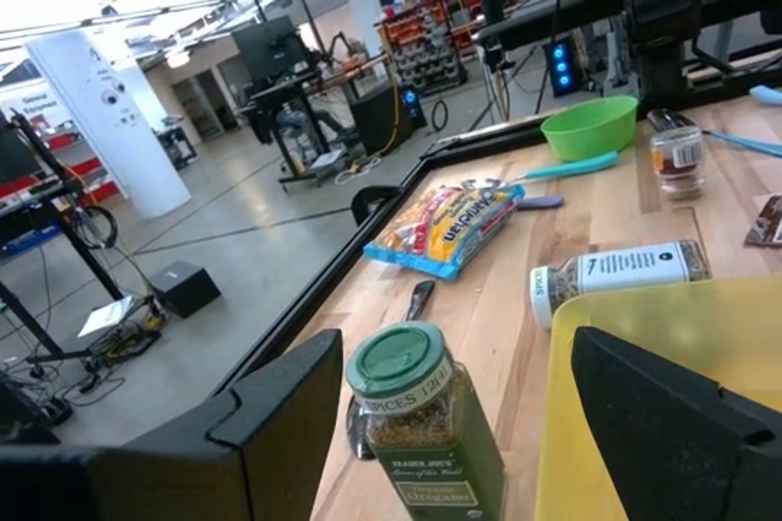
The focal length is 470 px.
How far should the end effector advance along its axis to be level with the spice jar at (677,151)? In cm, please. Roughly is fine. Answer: 32
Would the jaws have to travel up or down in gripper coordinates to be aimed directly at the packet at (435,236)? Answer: down
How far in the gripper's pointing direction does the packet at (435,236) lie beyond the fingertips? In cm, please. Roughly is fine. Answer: 35
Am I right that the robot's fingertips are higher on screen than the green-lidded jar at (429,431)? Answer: yes
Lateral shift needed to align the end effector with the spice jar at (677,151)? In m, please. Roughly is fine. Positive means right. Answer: 0.22
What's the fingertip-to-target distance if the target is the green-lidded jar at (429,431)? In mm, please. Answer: 103
